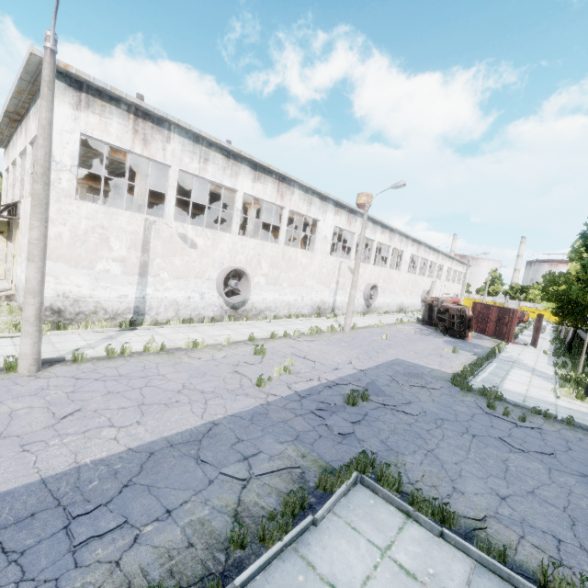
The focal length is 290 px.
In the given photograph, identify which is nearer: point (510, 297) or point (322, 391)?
point (322, 391)

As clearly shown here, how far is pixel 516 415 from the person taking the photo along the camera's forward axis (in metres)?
10.2

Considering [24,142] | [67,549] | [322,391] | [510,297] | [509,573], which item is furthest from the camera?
[510,297]

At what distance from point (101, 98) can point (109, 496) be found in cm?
1420

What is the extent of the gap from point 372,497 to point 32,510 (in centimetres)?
540

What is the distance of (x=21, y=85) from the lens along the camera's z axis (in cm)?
1267

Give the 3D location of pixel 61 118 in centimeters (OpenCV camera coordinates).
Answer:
(-884, -664, 1116)

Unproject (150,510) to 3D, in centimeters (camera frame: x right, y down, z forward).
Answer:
(-220, 332, 451)

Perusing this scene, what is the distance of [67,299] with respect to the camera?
12.2 m

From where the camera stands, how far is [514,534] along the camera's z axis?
200 inches

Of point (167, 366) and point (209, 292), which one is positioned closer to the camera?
point (167, 366)

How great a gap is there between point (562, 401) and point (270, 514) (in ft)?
46.6

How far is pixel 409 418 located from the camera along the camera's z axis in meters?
8.86

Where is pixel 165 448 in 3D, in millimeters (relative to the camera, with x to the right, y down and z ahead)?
(-2592, 3131, 5945)

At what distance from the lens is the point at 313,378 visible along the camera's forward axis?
426 inches

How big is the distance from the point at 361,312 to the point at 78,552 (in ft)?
96.4

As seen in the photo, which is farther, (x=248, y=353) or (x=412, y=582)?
(x=248, y=353)

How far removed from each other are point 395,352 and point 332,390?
8.17 meters

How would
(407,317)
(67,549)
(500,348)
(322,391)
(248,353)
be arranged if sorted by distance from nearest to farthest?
(67,549)
(322,391)
(248,353)
(500,348)
(407,317)

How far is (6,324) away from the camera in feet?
38.3

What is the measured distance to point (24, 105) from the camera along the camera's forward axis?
14789mm

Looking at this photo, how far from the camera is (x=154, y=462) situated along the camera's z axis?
18.1 ft

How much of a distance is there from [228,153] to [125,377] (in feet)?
42.8
